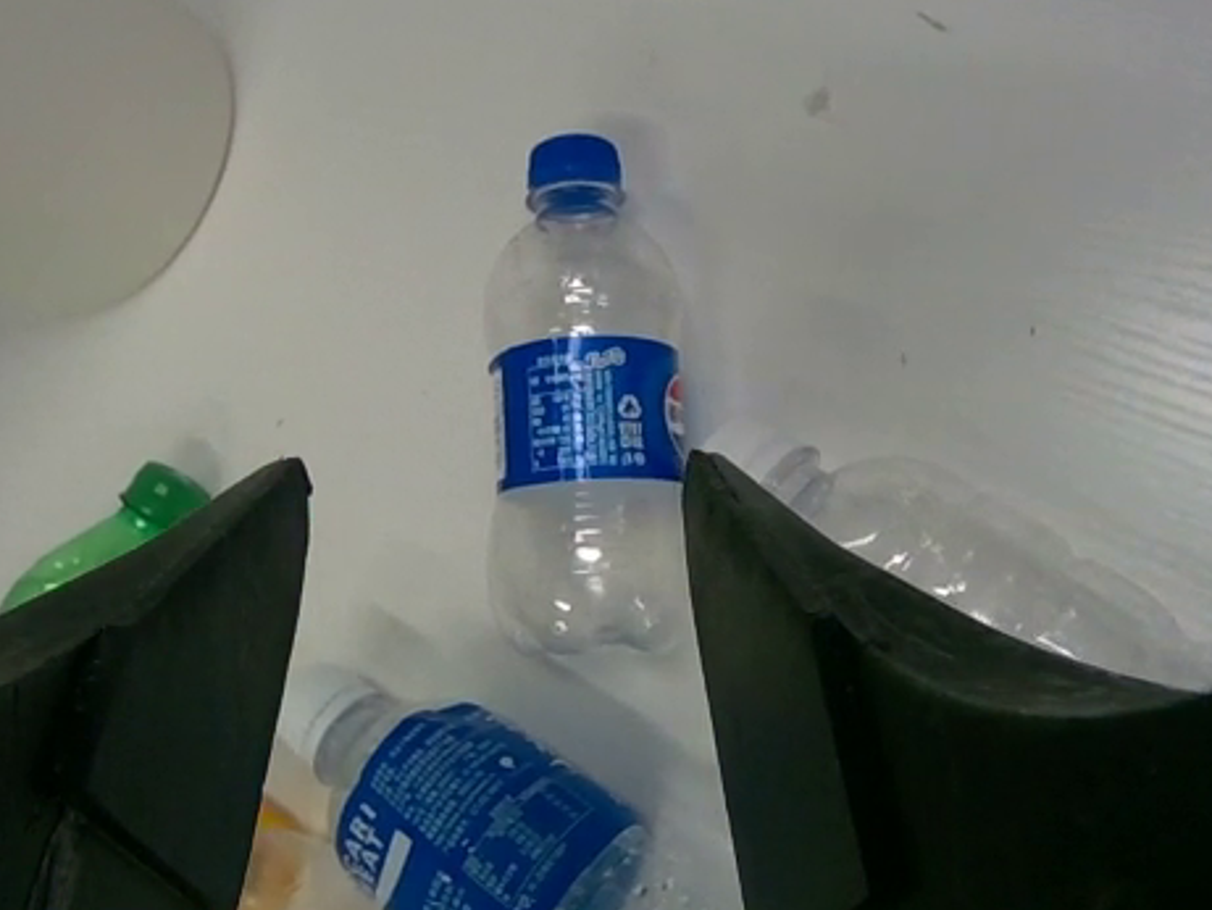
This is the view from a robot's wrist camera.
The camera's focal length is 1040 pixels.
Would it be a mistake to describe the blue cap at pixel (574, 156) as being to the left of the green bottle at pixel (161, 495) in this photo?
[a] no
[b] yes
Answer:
b
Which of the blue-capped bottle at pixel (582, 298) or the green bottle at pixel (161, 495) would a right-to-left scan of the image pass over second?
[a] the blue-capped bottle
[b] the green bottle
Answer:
b
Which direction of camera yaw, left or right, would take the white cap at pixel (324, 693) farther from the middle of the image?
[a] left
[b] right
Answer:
b
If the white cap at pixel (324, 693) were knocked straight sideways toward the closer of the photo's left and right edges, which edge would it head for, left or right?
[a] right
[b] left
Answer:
b
